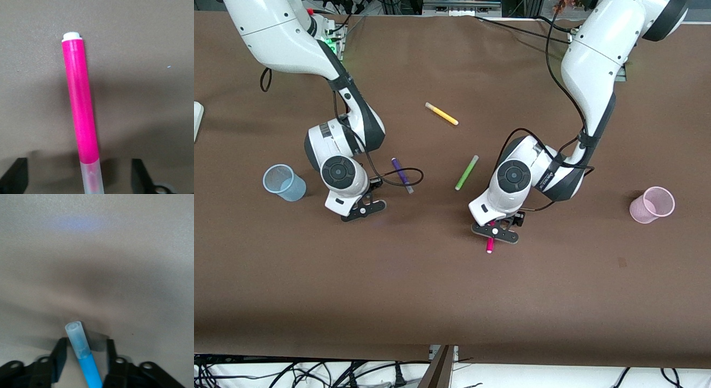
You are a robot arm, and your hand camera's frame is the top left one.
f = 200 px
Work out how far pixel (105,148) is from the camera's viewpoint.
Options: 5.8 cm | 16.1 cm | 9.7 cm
16.1 cm
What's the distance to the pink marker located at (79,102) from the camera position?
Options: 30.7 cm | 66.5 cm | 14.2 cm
14.2 cm
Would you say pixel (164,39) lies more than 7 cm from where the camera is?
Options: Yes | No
Yes
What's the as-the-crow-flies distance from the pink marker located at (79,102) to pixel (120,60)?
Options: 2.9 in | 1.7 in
1.7 in
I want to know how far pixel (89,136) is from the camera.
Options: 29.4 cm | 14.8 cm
14.8 cm
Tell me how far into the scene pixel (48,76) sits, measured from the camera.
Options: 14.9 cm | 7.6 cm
14.9 cm
